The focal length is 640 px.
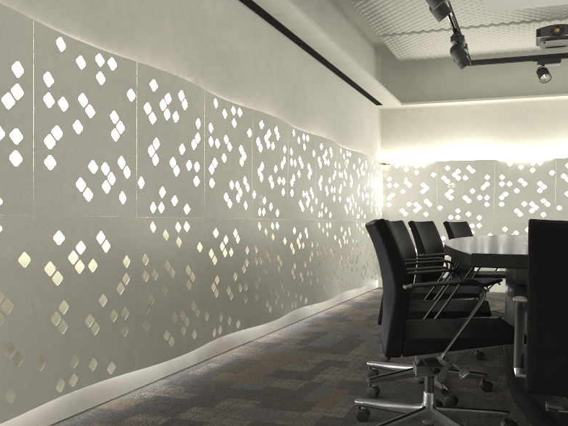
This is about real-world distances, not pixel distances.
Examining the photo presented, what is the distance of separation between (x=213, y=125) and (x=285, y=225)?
1.17m

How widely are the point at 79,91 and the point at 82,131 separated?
0.49 ft

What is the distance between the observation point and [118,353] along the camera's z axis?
8.52 feet

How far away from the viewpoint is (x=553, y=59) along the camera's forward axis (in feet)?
16.8

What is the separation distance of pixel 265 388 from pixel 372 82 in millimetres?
3748

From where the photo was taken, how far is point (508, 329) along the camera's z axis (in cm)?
211

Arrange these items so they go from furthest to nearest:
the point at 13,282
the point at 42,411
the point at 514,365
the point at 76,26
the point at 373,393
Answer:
the point at 373,393 > the point at 76,26 > the point at 42,411 > the point at 13,282 > the point at 514,365

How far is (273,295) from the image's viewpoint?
4.11 m

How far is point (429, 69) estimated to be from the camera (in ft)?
23.4

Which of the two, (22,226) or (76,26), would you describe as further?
(76,26)

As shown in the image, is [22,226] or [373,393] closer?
[22,226]

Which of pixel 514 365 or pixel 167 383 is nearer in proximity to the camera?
pixel 514 365

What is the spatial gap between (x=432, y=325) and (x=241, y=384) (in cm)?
105

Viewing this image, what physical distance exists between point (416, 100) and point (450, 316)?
4936 mm

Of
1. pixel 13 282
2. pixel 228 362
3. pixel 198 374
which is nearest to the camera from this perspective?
pixel 13 282

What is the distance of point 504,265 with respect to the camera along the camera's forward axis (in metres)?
1.82

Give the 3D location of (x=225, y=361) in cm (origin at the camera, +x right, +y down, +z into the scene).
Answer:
(-31, 79, 336)

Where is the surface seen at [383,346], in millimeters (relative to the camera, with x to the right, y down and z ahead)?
(335, 449, 2133)

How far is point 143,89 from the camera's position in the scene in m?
2.75

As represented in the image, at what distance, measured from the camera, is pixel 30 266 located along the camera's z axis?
2.13 meters

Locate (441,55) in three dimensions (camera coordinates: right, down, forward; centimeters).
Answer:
(164, -165, 671)

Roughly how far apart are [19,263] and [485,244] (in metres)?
1.76

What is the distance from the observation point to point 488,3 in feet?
13.6
